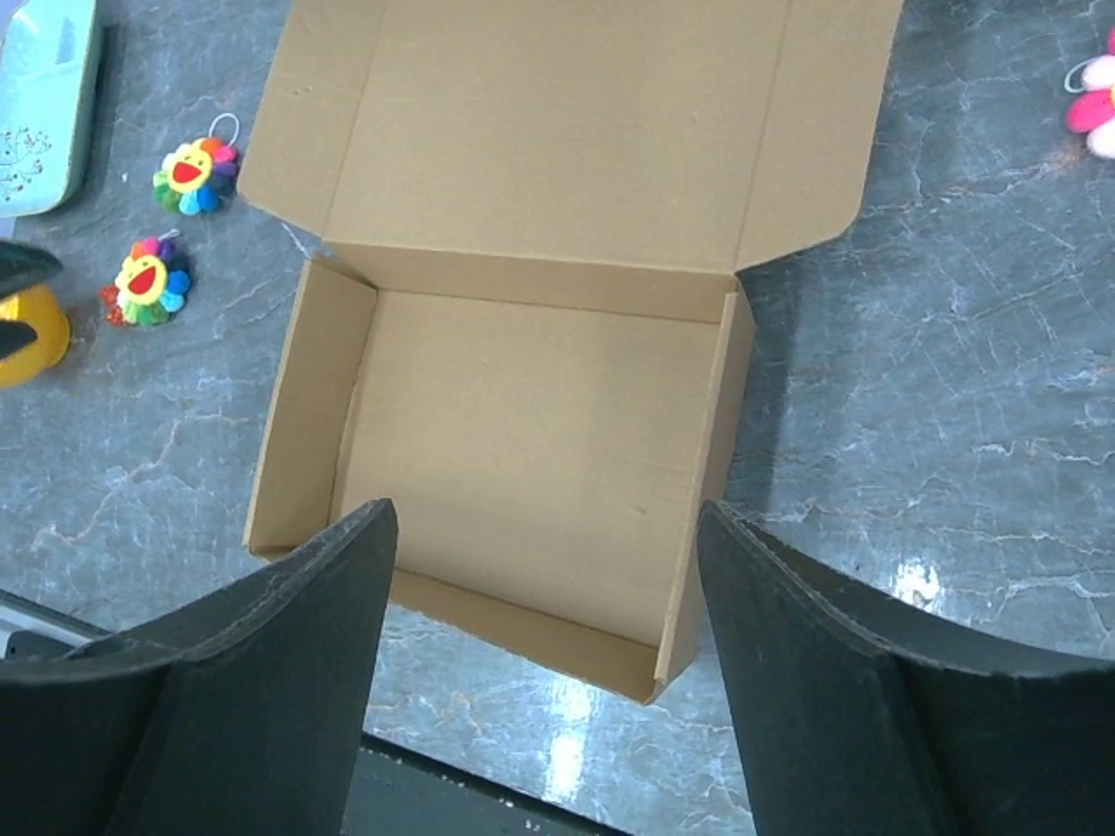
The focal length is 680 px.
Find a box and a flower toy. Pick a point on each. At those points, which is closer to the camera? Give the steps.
Box: at (540, 183), depth ~ 36.0 cm
Flower toy: at (148, 291), depth ~ 53.6 cm
Comparison: 36.0 < 53.6
Closer: box
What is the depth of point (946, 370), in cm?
32.7
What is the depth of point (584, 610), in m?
0.381
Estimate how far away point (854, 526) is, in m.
0.335
